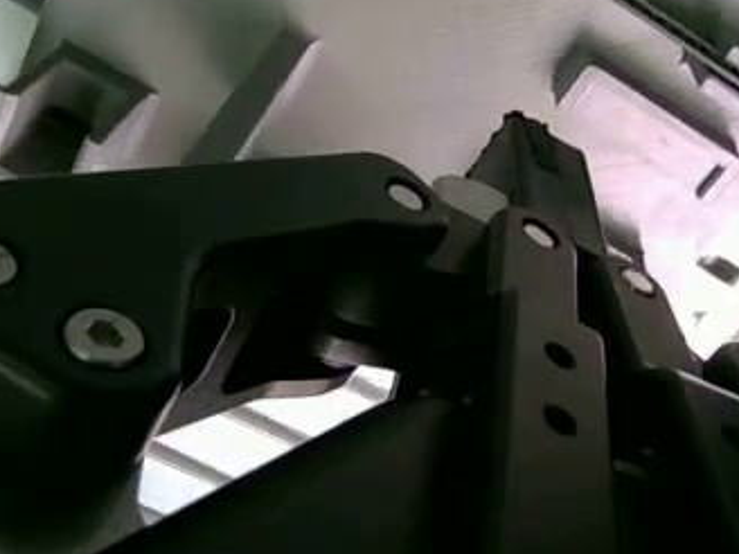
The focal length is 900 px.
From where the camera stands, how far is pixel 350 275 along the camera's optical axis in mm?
114

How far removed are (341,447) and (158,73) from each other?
0.731ft

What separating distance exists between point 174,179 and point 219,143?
108 millimetres

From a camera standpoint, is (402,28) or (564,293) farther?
(402,28)

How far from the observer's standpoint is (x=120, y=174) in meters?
0.098

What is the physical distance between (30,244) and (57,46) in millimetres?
218

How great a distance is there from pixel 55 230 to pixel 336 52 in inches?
7.55

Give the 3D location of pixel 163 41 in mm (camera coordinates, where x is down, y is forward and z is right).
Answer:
(-72, 275, -62)

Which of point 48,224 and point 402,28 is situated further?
point 402,28

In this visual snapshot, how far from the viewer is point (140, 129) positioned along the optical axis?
0.946 feet

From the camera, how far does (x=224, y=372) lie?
107 millimetres

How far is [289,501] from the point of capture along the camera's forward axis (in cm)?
7.5

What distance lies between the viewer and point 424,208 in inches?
4.76

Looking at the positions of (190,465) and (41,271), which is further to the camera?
(190,465)

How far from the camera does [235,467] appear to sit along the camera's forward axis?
1.267 feet

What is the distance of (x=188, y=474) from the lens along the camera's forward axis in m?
0.392

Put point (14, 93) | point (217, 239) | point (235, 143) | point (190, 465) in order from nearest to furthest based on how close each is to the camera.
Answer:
point (217, 239) → point (235, 143) → point (14, 93) → point (190, 465)

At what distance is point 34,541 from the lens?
0.246 ft

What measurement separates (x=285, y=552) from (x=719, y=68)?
0.659ft

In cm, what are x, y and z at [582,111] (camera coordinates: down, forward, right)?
(-4.9, 25.6, 6.3)

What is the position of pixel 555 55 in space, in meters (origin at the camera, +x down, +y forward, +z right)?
(-0.066, 0.257, 0.055)

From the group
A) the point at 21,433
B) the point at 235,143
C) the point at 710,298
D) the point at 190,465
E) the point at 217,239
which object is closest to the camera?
the point at 21,433

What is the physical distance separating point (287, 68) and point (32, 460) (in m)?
0.187
